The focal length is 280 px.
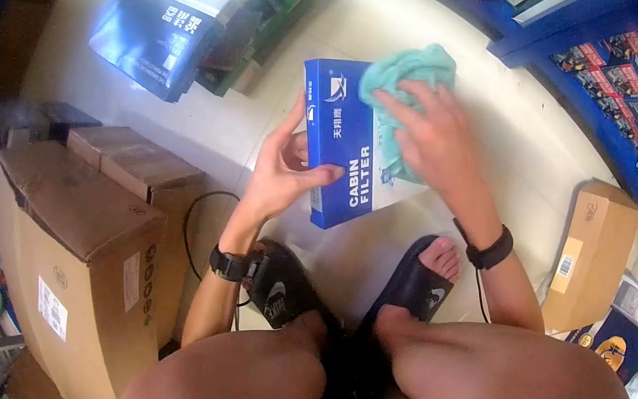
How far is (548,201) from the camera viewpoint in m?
0.47

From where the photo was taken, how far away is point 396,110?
28.3cm

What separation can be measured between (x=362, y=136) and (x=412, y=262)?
27.0 cm

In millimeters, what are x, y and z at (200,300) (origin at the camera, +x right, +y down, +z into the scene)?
(-163, 129, 329)

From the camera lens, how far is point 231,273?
332mm

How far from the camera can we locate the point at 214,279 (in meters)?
0.32

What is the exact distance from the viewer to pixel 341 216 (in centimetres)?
36.5

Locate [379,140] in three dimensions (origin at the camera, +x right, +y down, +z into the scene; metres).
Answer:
(0.079, -0.079, 0.358)

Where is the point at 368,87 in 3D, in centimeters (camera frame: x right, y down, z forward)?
(5.5, -13.4, 30.9)

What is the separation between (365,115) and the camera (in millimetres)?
337

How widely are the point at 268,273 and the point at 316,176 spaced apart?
29.5 cm

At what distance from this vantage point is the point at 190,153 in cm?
51.4

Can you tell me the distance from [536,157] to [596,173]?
0.746ft

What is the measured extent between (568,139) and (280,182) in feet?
2.05

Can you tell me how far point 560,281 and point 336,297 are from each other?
530mm

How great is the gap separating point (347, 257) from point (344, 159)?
253 mm

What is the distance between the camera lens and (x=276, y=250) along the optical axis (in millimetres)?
536

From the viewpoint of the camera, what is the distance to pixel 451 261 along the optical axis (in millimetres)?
473
